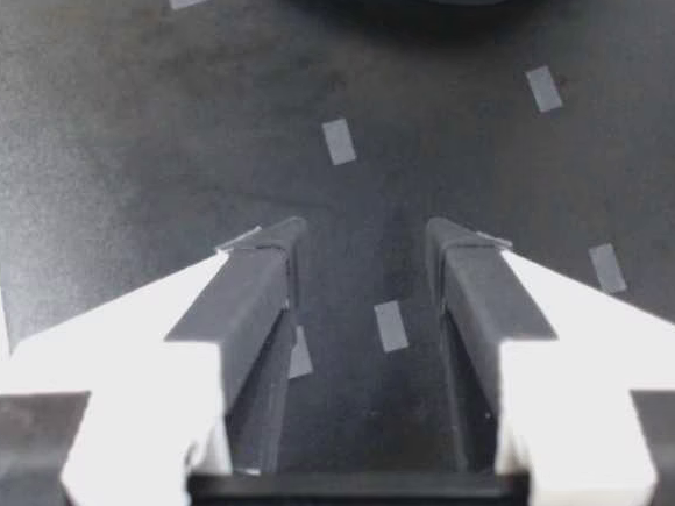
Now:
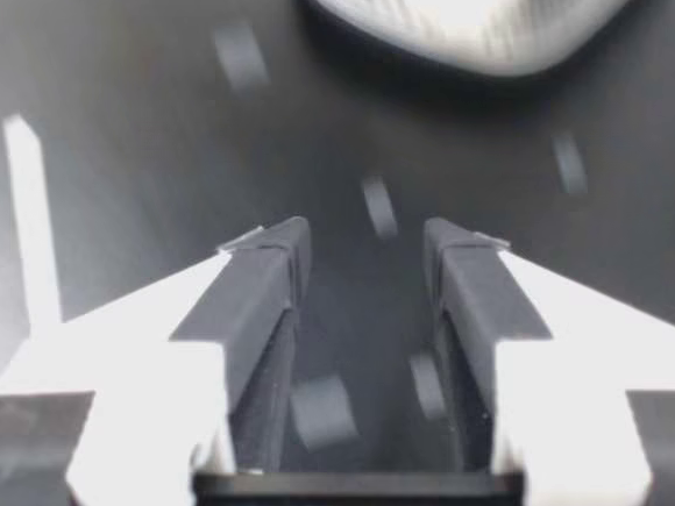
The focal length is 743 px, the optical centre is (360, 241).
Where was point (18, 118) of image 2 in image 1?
out of view
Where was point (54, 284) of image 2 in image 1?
out of view
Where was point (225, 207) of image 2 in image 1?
[176, 161]
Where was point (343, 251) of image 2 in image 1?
[306, 201]
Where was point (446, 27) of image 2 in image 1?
out of view
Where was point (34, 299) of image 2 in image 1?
out of view
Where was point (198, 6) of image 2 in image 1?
out of view
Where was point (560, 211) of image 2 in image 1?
[540, 142]
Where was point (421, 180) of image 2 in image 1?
[387, 118]
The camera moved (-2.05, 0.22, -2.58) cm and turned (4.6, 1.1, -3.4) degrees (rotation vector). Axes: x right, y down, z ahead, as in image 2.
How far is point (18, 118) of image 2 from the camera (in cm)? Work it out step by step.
In image 1: out of view, so can't triangulate
Depth by eye ≈ 35.2 cm
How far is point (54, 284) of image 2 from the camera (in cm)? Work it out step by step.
In image 1: out of view, so can't triangulate
Depth by eye ≈ 33.0 cm
